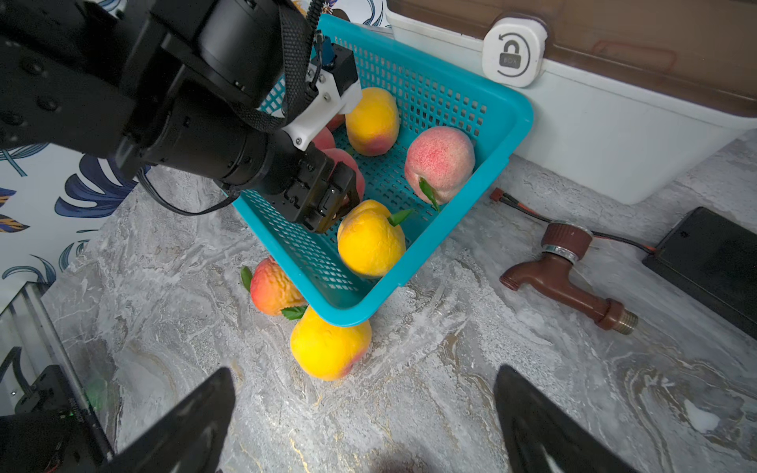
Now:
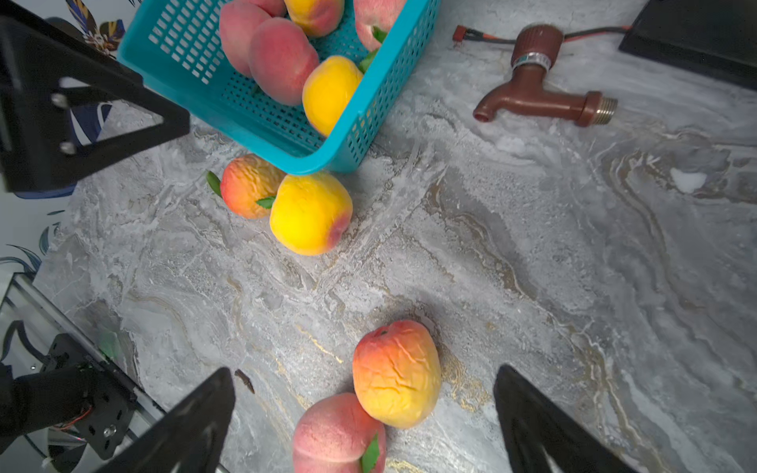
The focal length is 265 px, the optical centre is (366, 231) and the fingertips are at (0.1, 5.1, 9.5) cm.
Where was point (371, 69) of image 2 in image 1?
[415, 246]
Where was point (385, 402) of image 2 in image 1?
out of view
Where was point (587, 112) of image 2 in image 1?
[609, 319]
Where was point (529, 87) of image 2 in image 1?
[556, 275]
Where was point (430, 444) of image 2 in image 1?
out of view
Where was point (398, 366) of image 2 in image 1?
out of view
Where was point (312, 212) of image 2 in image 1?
[334, 348]
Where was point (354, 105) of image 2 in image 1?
[395, 277]
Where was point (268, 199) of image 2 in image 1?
[293, 310]
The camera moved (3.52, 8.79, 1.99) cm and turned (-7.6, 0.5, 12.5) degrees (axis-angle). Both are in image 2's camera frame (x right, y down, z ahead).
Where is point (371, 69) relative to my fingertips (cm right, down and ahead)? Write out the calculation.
Match in image 1: (415, 246)
Lens distortion: small, but non-square pixels can throw off triangulation
Depth by eye ≈ 19.9 cm
Right of the camera ≈ 0.3 cm
Down from the camera ≈ -11.3 cm
From the fingertips = (right, down, depth) − fingertips = (0.3, -11.3, 19.9) − (0.1, 5.1, 9.5) = (0.2, -16.4, 10.4) cm
Between the fingers? no
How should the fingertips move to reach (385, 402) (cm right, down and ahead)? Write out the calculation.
Match in image 1: out of view, so can't triangulate
Depth by eye ≈ 18.8 cm
Right of the camera ≈ 1.3 cm
Down from the camera ≈ 11.3 cm
From the fingertips = (right, down, depth) − fingertips = (1.3, 11.3, 18.8) − (0.1, 5.1, 9.5) = (1.2, 6.2, 9.3) cm
Between the fingers? no
